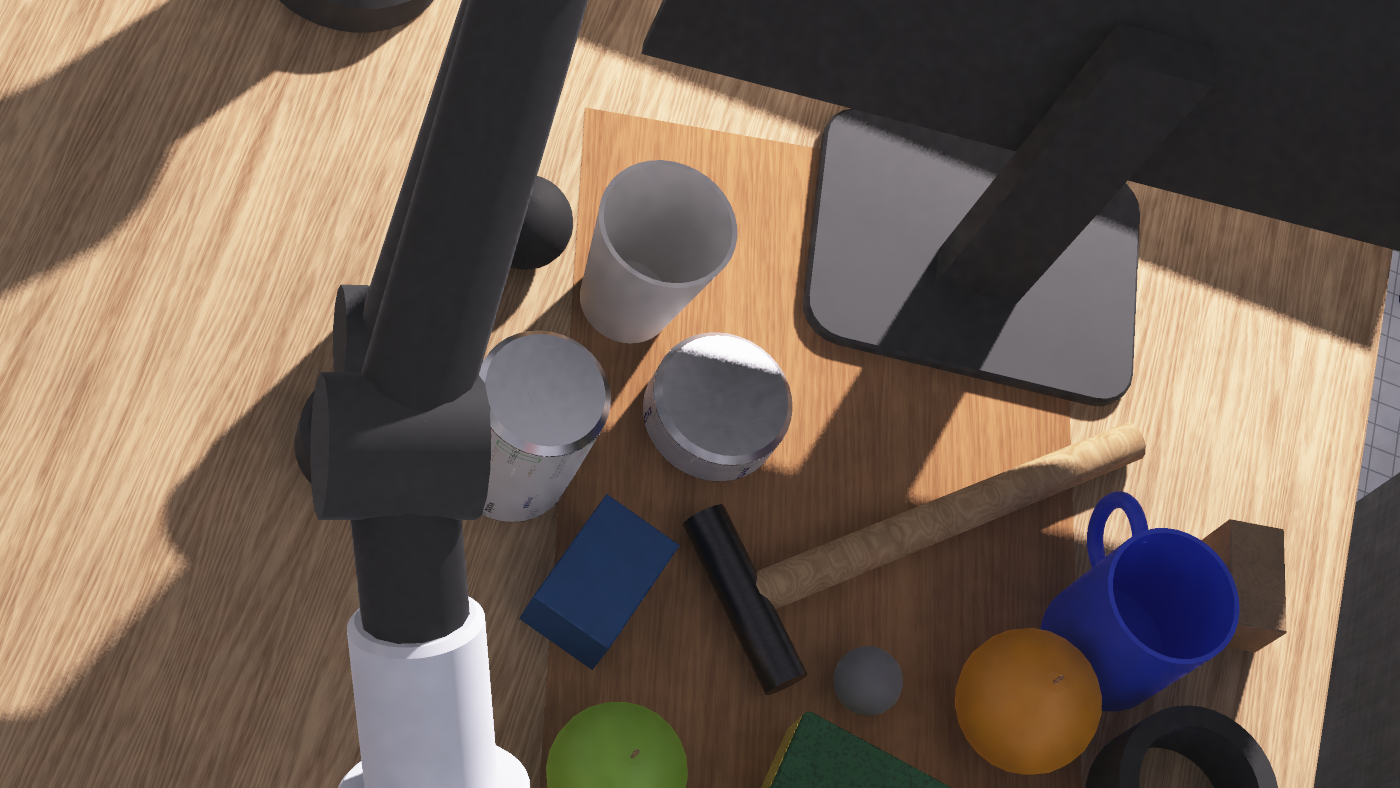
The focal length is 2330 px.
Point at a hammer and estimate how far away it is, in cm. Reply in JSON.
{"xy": [877, 545], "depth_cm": 136.4}
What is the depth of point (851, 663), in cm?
132.2
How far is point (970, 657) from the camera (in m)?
1.337
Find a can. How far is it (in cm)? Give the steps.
Location: (717, 407)
Edge pixels: (679, 469), (755, 345)
Size in pixels = √((755 - 679)² + (469 - 345)²) = 145 px
Real size ≈ 8.8 cm
Depth = focal length · real size / size in pixels = 2330 · 8.8 / 145 = 141.4 cm
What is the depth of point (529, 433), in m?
1.239
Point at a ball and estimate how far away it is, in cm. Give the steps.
Location: (868, 681)
Edge pixels: (843, 656), (892, 705)
Size in pixels = √((892 - 843)² + (705 - 656)²) = 69 px
Real size ≈ 3.9 cm
Depth = focal length · real size / size in pixels = 2330 · 3.9 / 69 = 131.7 cm
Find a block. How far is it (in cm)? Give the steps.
Location: (599, 582)
Edge pixels: (556, 643), (643, 520)
Size in pixels = √((643 - 556)² + (643 - 520)²) = 151 px
Real size ≈ 8.4 cm
Depth = focal length · real size / size in pixels = 2330 · 8.4 / 151 = 129.6 cm
